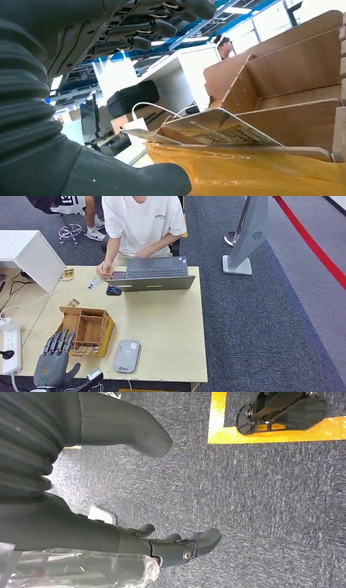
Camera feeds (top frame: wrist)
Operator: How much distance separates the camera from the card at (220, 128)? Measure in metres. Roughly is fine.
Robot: 0.10 m.
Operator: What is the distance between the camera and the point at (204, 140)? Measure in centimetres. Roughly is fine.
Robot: 13 cm.
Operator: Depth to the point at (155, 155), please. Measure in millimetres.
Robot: 211 mm.
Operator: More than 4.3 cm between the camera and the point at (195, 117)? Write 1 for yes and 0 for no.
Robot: 1
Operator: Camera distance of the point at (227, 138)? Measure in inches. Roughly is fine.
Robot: 5 in.
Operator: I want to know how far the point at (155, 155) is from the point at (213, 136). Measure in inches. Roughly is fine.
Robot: 4 in.
